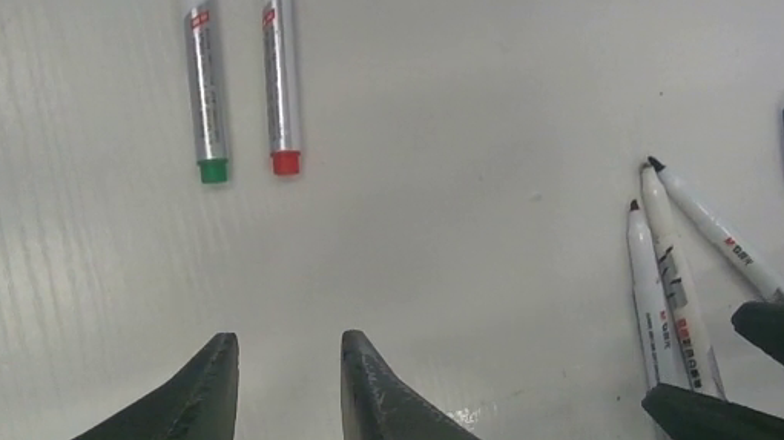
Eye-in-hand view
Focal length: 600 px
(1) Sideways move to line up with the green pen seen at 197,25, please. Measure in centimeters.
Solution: left 3.2 cm
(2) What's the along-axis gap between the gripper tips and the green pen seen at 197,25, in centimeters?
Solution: ~10.2 cm
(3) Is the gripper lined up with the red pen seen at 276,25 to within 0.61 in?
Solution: no
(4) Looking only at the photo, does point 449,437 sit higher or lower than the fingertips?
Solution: lower
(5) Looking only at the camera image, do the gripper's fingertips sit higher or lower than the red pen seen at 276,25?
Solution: lower
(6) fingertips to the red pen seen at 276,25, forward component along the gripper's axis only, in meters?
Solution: ~0.109 m
